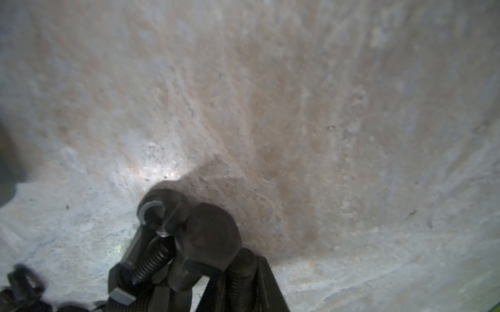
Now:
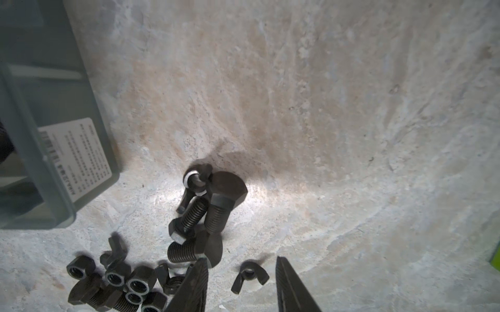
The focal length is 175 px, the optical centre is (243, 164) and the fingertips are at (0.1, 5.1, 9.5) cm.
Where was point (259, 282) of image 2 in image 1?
out of view
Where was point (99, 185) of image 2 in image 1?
out of view
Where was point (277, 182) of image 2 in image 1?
[284, 225]
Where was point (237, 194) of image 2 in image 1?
[227, 255]
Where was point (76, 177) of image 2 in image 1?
out of view
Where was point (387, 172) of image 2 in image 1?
[424, 229]
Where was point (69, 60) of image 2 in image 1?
out of view
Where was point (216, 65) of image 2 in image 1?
[218, 23]
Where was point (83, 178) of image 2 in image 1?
out of view
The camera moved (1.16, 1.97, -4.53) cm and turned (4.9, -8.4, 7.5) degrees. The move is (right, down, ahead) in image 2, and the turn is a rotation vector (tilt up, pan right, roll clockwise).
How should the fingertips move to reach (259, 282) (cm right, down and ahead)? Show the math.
Same point in image 1: out of view, so can't triangulate
Estimated depth ~ 14.9 cm
Right of the camera ~ 1.4 cm
Down from the camera ~ 9.4 cm
Offset = (right, down, depth) - fingertips = (1.4, 9.4, 14.9) - (0.1, 5.1, 9.5) = (1.3, 4.3, 5.4) cm
Is that point where the fingertips would close? no
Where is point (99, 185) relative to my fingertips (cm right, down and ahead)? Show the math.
Same point in image 1: out of view, so can't triangulate
Estimated depth ~ 10.6 cm
Right of the camera = (x - centre x) * depth / focal length = (99 - 243) * 10.6 / 175 = -8.7 cm
Down from the camera = (y - centre y) * depth / focal length = (185 - 164) * 10.6 / 175 = 1.3 cm
Offset = (right, down, depth) - fingertips = (-8.7, 1.3, 10.6) - (0.1, 5.1, 9.5) = (-8.8, -3.8, 1.1) cm
Is that point where the fingertips would close? no
